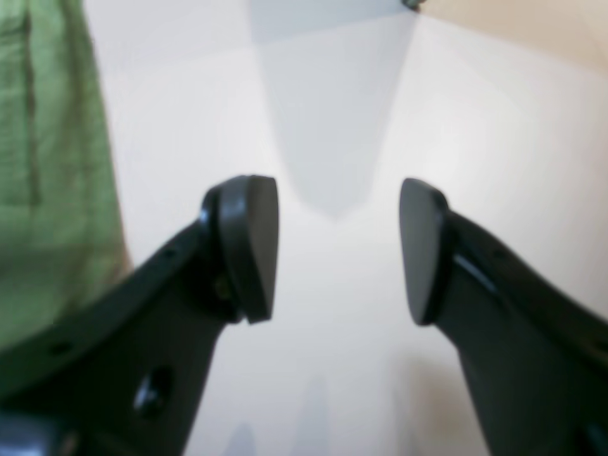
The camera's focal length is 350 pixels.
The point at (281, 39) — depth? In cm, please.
Approximately 28.0 centimeters.
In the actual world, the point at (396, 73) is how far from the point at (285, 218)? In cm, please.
18.0 centimeters or so.
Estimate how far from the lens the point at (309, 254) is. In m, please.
The depth is 0.231 meters.
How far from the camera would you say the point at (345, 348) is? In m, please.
Estimated at 0.218 meters.
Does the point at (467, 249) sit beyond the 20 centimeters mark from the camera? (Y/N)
N.
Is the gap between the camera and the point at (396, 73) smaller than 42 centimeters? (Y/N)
Y.
